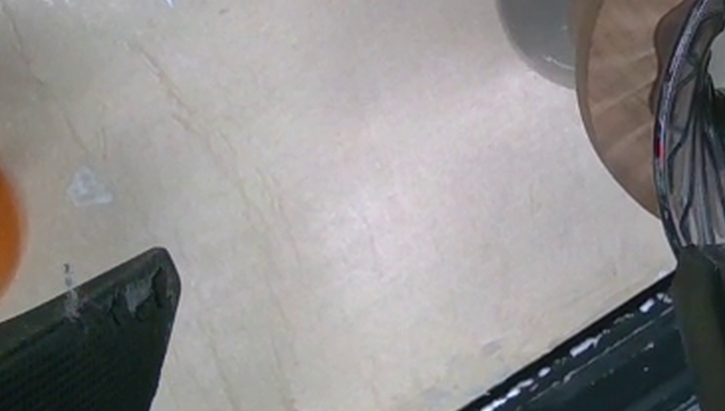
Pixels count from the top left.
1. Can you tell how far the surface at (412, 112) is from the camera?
About 0.357 metres
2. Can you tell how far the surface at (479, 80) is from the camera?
About 0.353 metres
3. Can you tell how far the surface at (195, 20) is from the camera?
About 0.340 metres
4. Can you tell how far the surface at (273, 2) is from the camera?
About 0.338 metres
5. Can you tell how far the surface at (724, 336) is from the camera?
About 0.133 metres
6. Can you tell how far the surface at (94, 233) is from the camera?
About 0.368 metres
